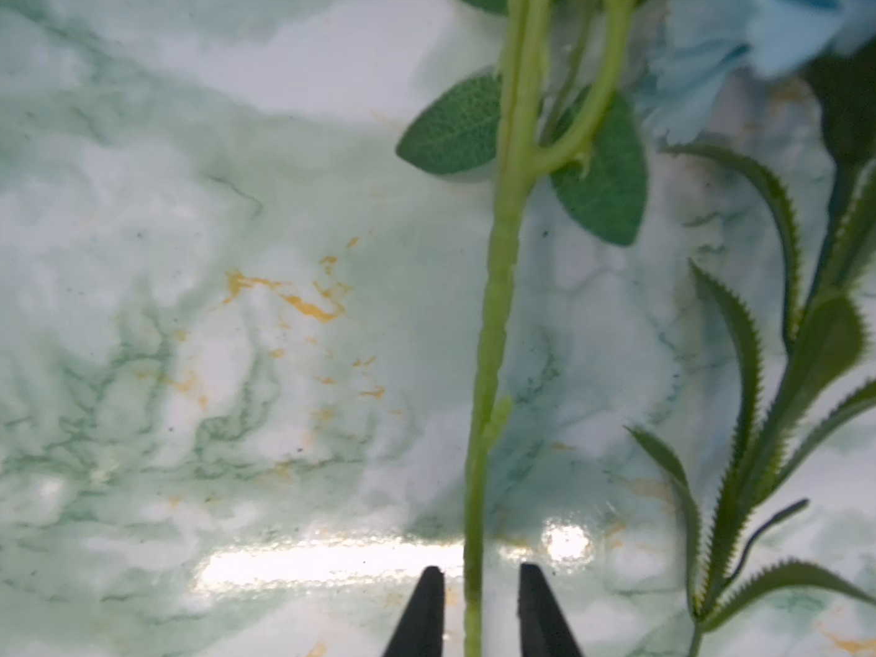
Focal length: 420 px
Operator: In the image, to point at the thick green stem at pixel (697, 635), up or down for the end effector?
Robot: down
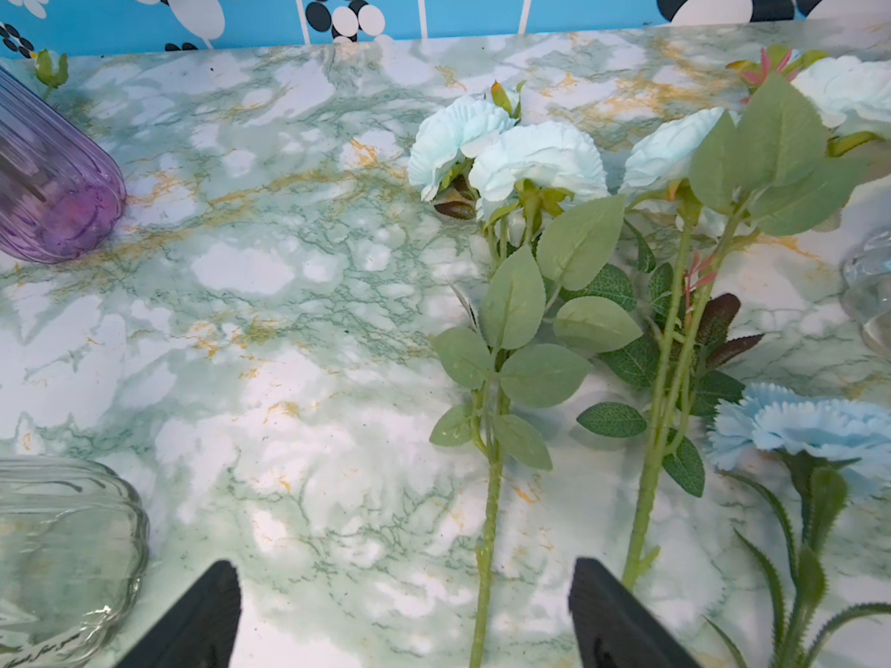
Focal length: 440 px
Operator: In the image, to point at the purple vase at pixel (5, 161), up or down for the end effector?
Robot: up
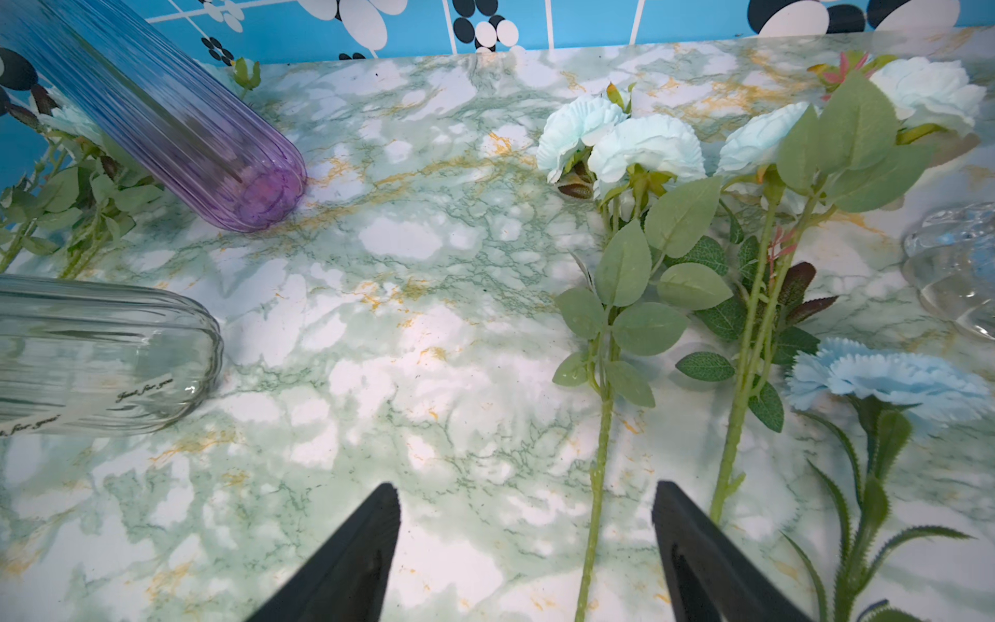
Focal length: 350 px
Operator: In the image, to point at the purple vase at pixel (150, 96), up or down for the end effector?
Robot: up
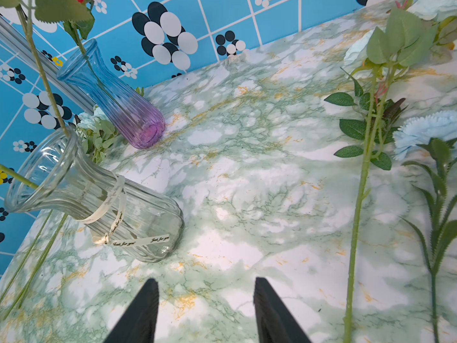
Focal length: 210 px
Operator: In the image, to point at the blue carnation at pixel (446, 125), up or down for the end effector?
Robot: up
